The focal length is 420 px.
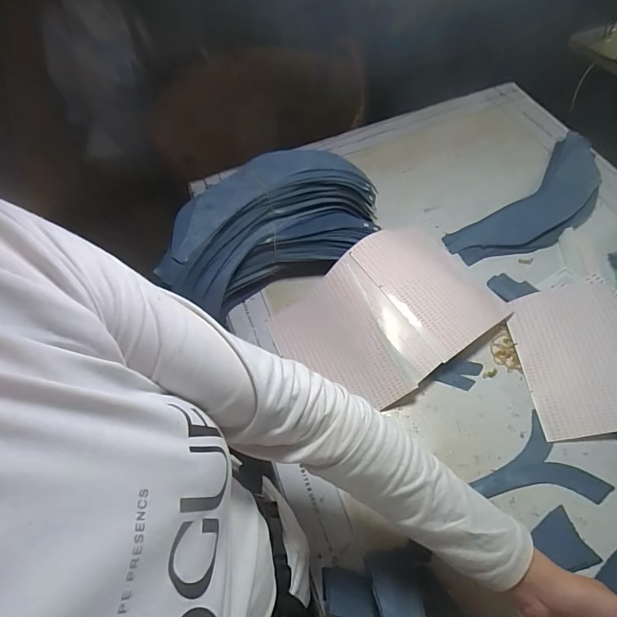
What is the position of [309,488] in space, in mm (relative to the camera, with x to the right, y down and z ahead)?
(2, 219, 494)

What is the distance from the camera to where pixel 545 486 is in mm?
455

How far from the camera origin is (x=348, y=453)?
0.334 m

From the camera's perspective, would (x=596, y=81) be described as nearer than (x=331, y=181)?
No

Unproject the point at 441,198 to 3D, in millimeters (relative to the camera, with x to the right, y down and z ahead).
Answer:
(233, -191, 724)

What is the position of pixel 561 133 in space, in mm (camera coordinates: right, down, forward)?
(478, -329, 776)

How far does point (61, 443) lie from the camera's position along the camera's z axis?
184mm

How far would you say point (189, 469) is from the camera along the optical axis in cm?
23.0

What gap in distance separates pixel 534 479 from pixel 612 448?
0.105 m

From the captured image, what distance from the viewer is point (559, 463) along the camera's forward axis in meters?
0.468

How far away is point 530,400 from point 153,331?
47.1 cm

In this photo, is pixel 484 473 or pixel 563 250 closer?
pixel 484 473

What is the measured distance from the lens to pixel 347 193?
60.9cm

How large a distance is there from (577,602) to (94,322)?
400 mm

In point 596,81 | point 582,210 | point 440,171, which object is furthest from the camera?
point 596,81

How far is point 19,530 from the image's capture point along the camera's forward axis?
0.160 meters

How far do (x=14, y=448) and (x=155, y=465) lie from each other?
0.065 meters

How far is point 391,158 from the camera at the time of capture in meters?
0.792

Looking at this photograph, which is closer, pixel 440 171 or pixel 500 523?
pixel 500 523

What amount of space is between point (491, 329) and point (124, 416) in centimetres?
48.6

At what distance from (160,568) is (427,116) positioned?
904mm

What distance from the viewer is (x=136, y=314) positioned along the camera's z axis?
24.7 cm

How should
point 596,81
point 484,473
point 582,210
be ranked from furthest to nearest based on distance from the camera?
1. point 596,81
2. point 582,210
3. point 484,473
